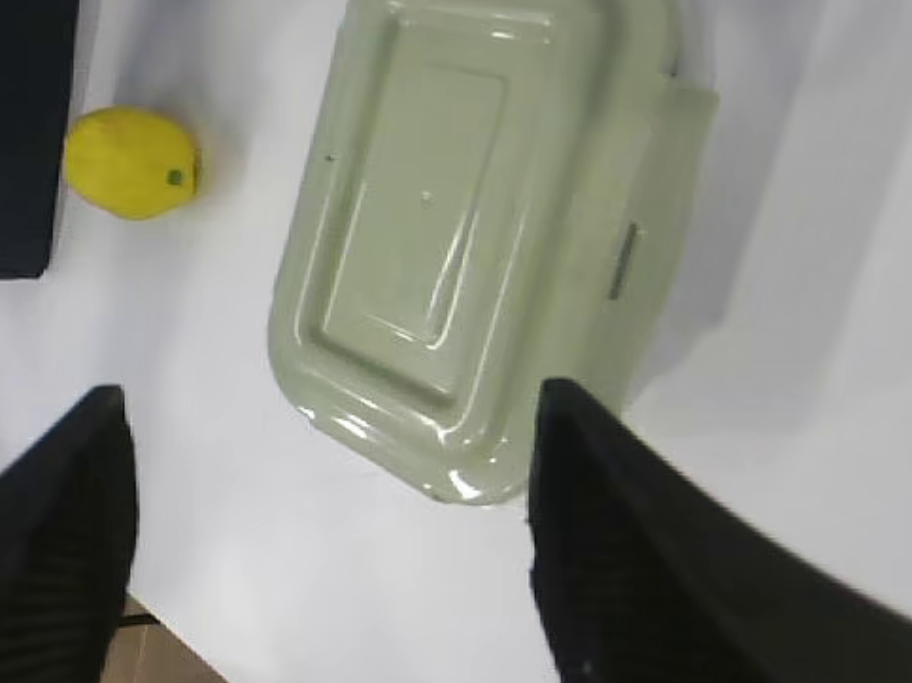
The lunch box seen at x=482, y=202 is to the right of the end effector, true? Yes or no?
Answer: yes
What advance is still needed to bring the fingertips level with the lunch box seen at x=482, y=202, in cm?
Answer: 12.2 centimetres
